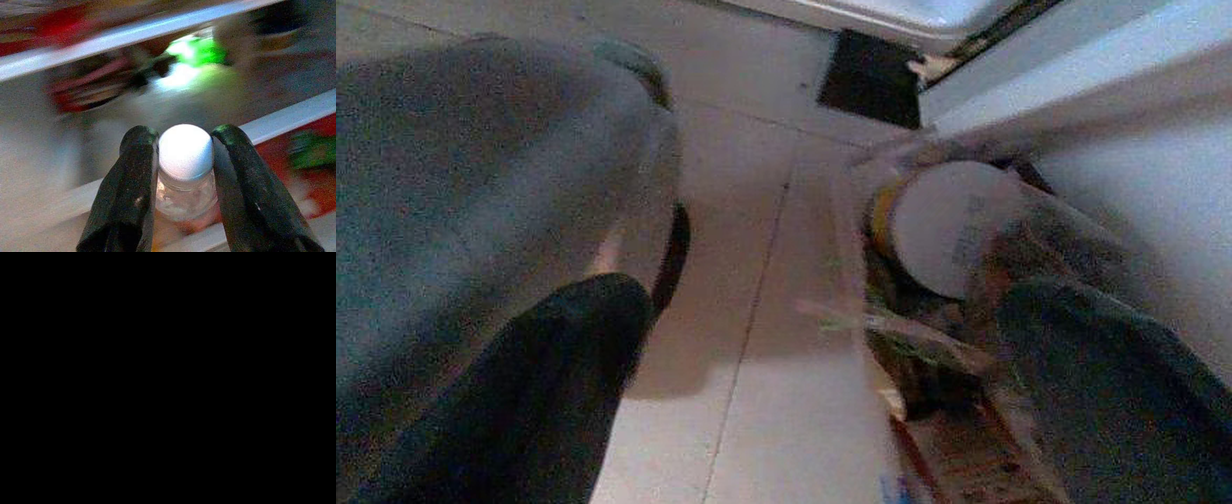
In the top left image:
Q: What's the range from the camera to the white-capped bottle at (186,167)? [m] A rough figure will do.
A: I'd say 0.09 m.
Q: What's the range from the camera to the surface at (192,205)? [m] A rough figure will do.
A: I'd say 0.11 m.
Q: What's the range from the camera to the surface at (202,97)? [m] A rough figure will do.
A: I'd say 0.39 m.
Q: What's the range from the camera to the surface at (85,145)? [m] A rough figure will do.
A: I'd say 0.34 m.
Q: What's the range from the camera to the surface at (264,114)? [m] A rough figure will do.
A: I'd say 0.32 m.
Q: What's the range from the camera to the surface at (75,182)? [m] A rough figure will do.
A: I'd say 0.27 m.
